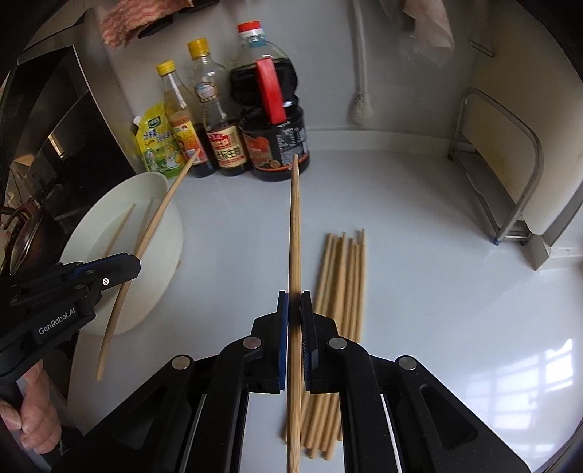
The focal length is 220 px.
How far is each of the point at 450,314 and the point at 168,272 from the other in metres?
0.340

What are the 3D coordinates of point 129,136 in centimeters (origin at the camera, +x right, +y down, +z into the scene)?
(-36.5, -24.8, 35.3)

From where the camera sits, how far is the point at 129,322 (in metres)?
0.216

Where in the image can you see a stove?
(36, 182)

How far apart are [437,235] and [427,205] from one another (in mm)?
58

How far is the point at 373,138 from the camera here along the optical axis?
36.2 cm

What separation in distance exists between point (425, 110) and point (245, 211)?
369 millimetres

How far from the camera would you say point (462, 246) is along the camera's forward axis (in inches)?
9.34

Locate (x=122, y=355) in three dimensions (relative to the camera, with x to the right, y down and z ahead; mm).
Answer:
(-233, 148, 214)

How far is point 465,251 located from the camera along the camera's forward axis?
231 mm

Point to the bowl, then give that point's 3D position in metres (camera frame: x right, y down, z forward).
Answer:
(171, 254), at (-0.156, 0.009, 0.257)

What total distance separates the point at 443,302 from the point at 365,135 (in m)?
0.313

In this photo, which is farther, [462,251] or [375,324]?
[462,251]

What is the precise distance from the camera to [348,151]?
0.388 meters

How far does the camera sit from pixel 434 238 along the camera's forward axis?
0.827 feet

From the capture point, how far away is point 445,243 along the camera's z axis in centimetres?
24.5

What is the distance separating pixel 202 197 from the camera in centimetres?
37.5

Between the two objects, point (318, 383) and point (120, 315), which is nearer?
point (318, 383)
